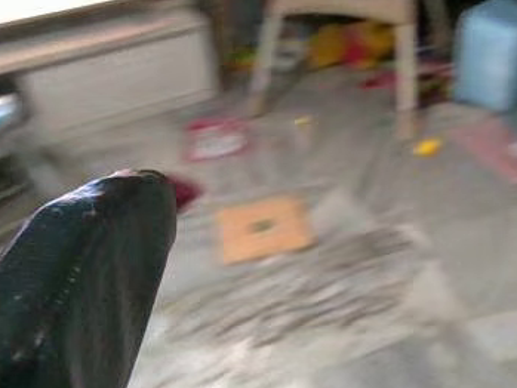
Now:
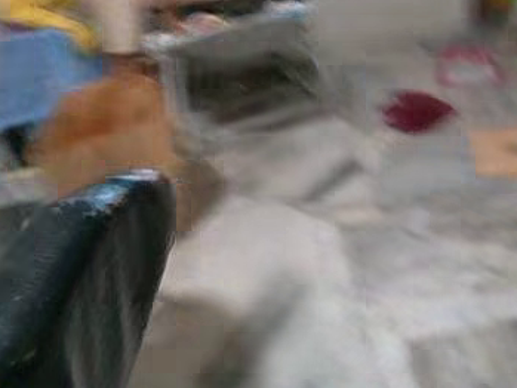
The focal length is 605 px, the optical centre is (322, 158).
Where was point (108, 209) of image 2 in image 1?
on the gripper
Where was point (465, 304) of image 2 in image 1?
out of view
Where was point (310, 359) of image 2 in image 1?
out of view
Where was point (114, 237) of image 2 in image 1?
on the gripper
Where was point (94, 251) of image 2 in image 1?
on the gripper
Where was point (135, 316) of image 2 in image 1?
on the gripper
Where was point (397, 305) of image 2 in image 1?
out of view
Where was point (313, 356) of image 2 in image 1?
out of view
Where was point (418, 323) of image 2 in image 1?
out of view
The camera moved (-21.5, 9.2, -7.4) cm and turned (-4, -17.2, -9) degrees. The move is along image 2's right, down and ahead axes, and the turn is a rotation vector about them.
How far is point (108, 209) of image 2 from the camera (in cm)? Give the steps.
In image 1: it moves with the camera, so can't triangulate
Depth by eye ≈ 7.6 cm
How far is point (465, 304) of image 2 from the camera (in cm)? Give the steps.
In image 1: out of view, so can't triangulate
Depth by eye ≈ 113.0 cm
